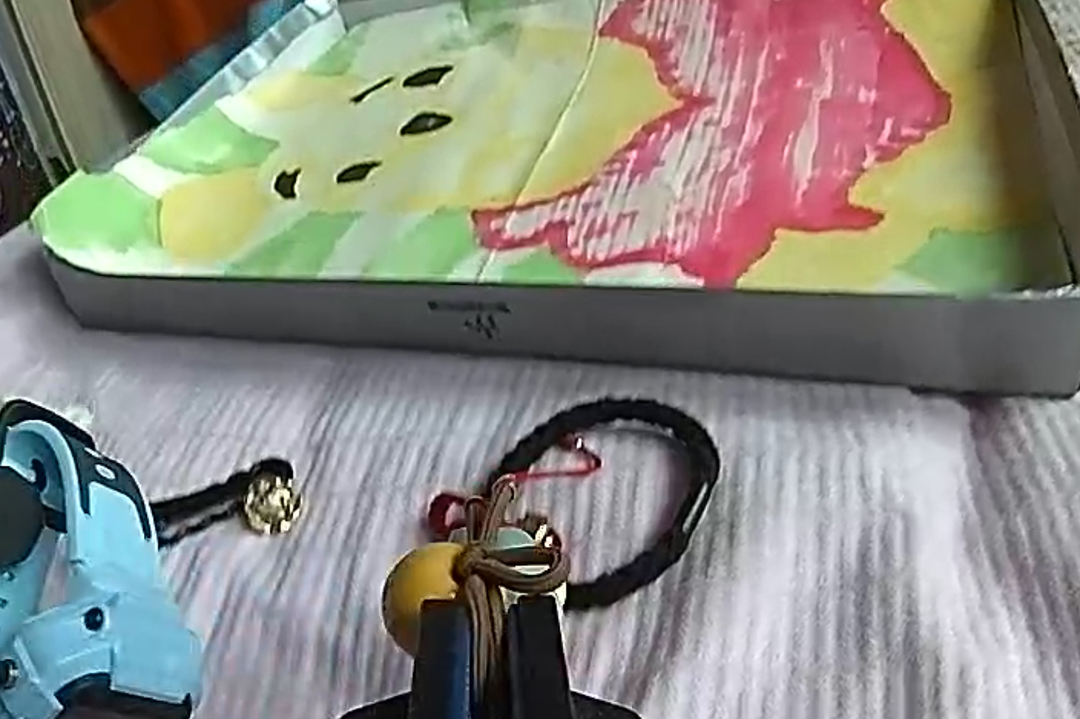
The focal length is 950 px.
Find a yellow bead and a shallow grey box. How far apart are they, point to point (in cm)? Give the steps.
Yellow bead: pixel (422, 574), depth ≈ 12.8 cm
Shallow grey box: pixel (1027, 345), depth ≈ 19.3 cm
Offset across the image ≈ 14.2 cm
Depth offset = 19.3 - 12.8 = 6.5 cm
Total distance = sqrt(offset across the image^2 + depth offset^2) = sqrt(14.2^2 + 6.5^2) = 15.6 cm
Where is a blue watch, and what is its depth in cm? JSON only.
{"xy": [55, 705], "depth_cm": 12.9}
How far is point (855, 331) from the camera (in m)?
0.210
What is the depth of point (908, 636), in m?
0.156
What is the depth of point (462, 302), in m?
0.248
